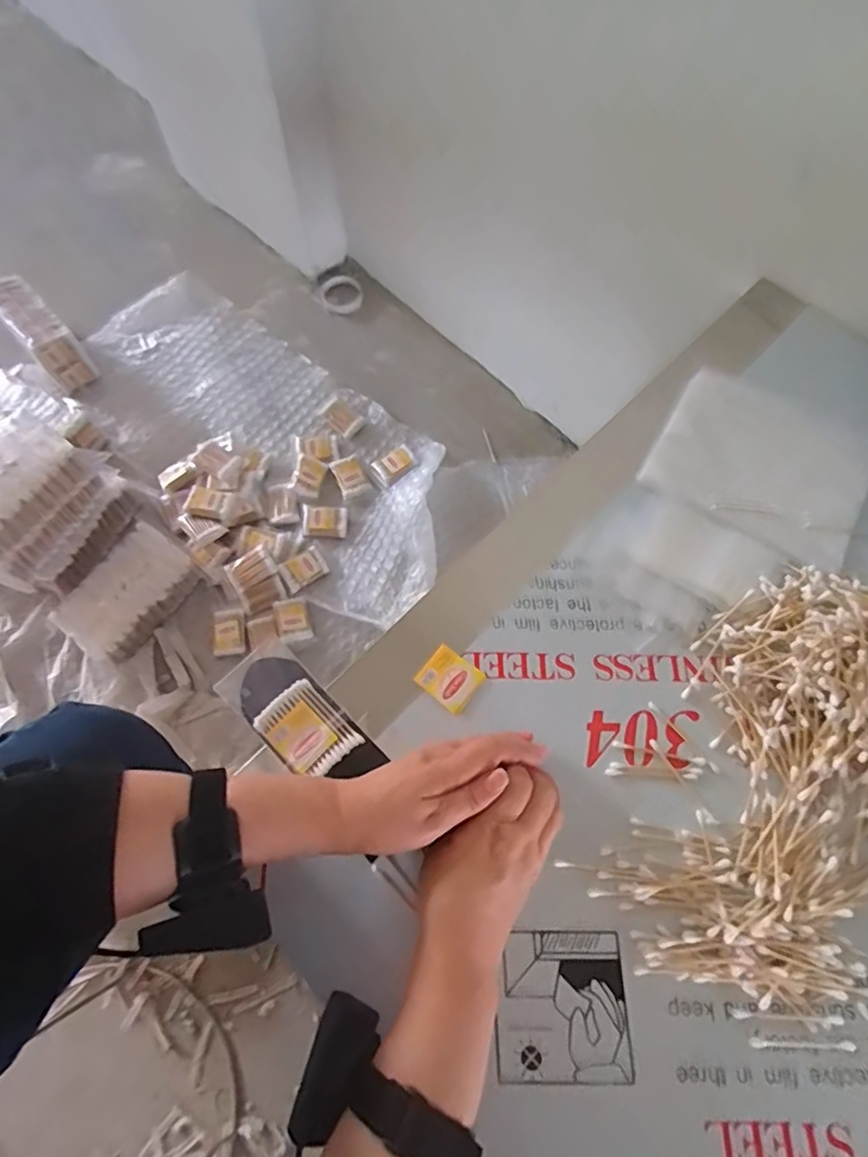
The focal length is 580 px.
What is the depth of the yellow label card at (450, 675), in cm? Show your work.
Edge pixels: (426, 661), (472, 697)
Physical size ≈ 4.9 cm
Apparent size = sqrt((472 - 426)^2 + (697 - 661)^2) = 58 px
Distance from the camera = focal length * physical size / apparent size = 580 * 4.9 / 58 = 49.0 cm
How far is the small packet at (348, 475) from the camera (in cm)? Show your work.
Edge pixels: (341, 458), (359, 496)
Physical size ≈ 7.6 cm
Apparent size = sqrt((359 - 341)^2 + (496 - 458)^2) = 42 px
Distance from the camera = focal length * physical size / apparent size = 580 * 7.6 / 42 = 105.0 cm
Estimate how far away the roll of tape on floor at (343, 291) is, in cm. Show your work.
Edge pixels: (318, 293), (363, 293)
Physical size ≈ 9.4 cm
Apparent size = 363 - 318 = 45 px
Distance from the camera = focal length * physical size / apparent size = 580 * 9.4 / 45 = 121.2 cm
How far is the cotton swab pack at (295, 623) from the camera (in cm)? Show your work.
Edge pixels: (287, 599), (297, 642)
Physical size ≈ 7.3 cm
Apparent size = sqrt((297 - 287)^2 + (642 - 599)^2) = 44 px
Distance from the camera = focal length * physical size / apparent size = 580 * 7.3 / 44 = 96.2 cm
